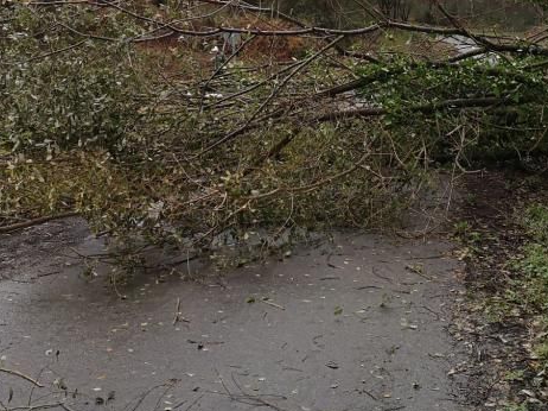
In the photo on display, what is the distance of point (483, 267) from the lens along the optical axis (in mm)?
5726

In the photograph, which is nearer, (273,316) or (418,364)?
(418,364)

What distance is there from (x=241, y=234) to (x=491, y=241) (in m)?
2.25

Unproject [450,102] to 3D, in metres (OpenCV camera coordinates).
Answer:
(1.69, -0.98, 6.72)

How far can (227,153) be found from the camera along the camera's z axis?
6.35 metres

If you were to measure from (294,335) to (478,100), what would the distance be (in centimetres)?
341

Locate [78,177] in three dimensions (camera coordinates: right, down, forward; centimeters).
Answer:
(-156, -23, 586)

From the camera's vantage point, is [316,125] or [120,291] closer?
[120,291]

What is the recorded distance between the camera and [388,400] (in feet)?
12.3

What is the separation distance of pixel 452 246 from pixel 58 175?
3382mm

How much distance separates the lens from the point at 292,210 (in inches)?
242

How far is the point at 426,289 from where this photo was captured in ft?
17.3

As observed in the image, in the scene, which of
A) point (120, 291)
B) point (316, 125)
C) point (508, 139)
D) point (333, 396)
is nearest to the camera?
point (333, 396)

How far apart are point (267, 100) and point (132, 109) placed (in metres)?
1.25

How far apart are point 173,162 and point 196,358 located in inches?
81.3

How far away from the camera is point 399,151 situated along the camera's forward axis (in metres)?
6.81

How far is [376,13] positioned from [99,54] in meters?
2.72

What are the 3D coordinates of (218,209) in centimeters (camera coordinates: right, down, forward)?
(-43, 3, 575)

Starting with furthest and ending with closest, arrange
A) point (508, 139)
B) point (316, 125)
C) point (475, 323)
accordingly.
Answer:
point (508, 139)
point (316, 125)
point (475, 323)

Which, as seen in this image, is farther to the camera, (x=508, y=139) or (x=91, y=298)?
(x=508, y=139)

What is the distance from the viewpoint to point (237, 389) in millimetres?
3961

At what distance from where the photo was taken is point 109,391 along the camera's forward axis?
13.2 feet

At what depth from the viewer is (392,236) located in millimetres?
6567
